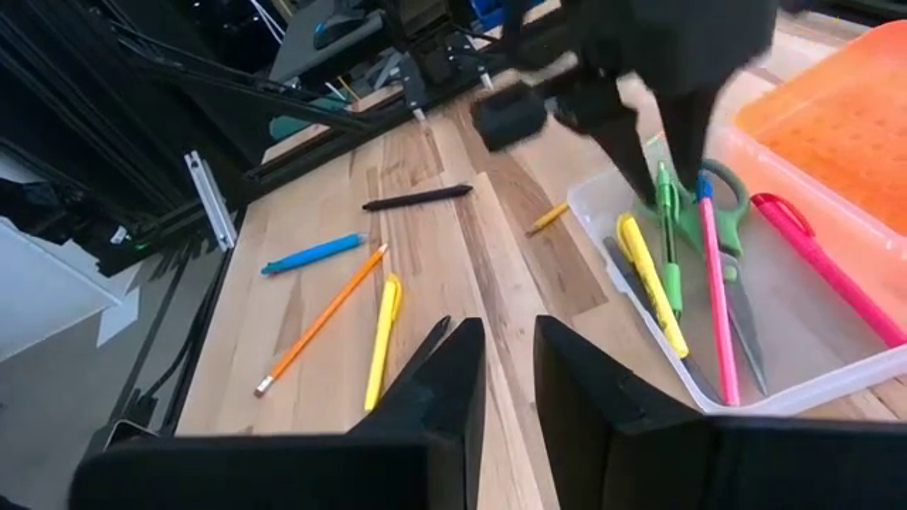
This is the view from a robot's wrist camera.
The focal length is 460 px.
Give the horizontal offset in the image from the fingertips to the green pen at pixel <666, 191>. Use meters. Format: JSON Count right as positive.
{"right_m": 0.142}
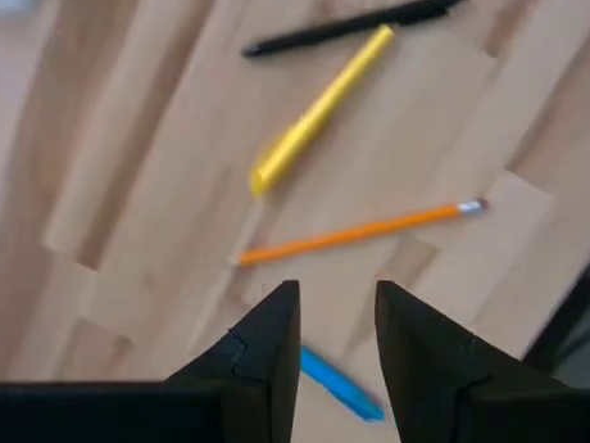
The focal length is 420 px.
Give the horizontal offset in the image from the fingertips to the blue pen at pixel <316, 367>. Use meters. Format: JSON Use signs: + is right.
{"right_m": -0.003}
